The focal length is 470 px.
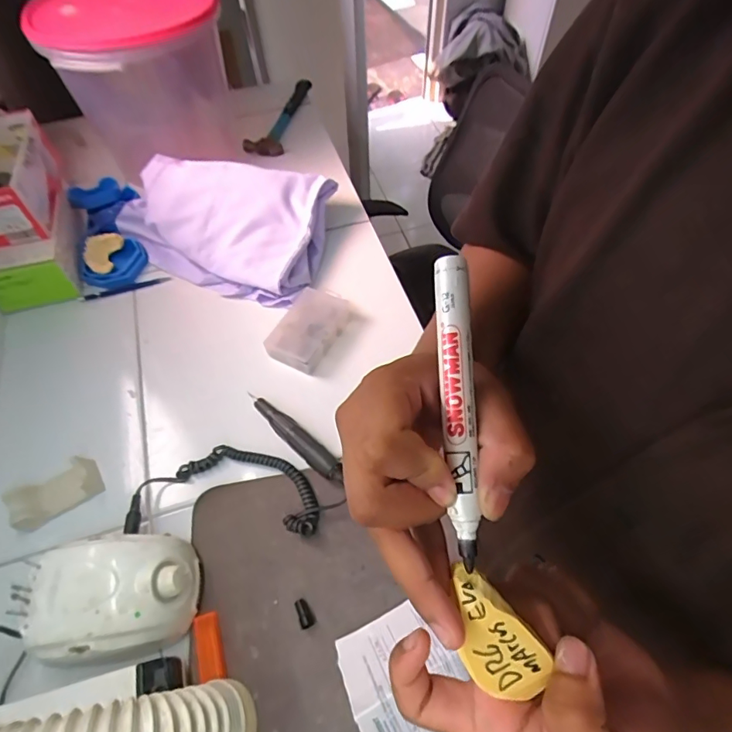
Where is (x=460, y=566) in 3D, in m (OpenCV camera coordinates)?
(0.042, 0.089, 0.206)

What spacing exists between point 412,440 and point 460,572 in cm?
6.8

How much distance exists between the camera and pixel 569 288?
261mm

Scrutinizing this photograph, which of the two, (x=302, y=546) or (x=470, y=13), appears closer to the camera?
(x=302, y=546)

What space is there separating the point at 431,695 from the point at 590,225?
0.24m

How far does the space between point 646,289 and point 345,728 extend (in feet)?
1.50

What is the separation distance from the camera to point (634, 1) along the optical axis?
0.699 ft

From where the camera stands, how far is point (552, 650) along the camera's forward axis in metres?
0.20

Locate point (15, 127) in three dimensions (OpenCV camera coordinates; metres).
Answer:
(-0.553, -0.376, 0.737)

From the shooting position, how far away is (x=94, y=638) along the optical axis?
16.56 inches

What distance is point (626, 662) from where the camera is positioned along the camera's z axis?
0.23 metres

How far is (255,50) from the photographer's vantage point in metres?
2.05

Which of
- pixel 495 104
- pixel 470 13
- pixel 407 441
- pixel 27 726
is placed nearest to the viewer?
pixel 407 441

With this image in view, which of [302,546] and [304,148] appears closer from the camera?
[302,546]

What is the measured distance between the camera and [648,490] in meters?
0.25

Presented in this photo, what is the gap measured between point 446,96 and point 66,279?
2.01 meters

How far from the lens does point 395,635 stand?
1.522 ft

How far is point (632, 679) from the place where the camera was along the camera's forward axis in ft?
0.71

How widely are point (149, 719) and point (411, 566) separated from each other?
0.762 feet

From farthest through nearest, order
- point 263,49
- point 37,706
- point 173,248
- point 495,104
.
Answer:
point 263,49 → point 495,104 → point 173,248 → point 37,706

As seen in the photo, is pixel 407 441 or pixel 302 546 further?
pixel 302 546

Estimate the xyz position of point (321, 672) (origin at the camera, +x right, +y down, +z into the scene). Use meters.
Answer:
(-0.044, 0.302, 0.460)

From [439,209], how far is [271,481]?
0.87 m
